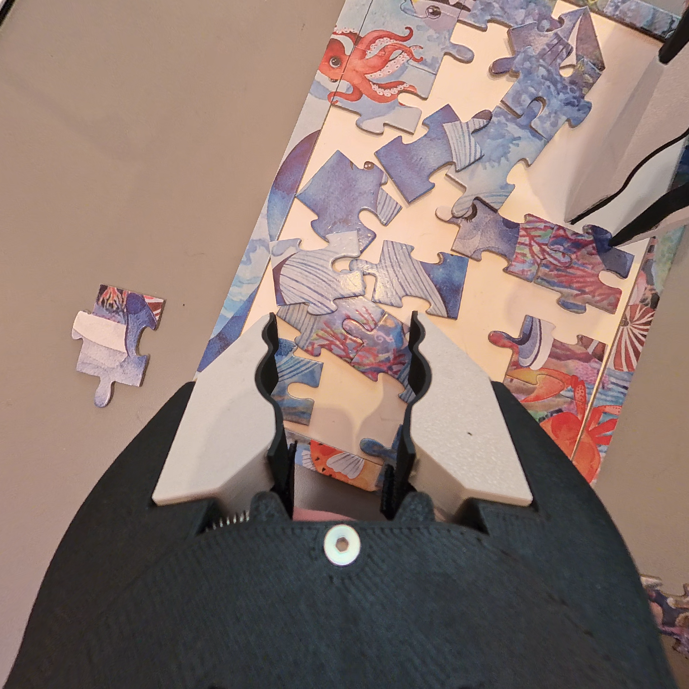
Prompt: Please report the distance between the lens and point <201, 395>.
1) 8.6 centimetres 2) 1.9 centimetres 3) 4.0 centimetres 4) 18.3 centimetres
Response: 1) 8.6 centimetres

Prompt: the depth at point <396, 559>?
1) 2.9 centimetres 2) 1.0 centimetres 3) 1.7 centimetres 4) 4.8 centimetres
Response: 4) 4.8 centimetres

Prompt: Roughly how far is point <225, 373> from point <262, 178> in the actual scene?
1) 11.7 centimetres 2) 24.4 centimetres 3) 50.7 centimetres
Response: 1) 11.7 centimetres

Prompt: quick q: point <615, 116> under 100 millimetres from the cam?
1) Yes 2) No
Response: 2) No

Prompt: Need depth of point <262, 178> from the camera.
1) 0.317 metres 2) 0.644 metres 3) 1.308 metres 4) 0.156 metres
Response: 4) 0.156 metres

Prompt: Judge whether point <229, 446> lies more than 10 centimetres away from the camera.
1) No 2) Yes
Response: 1) No

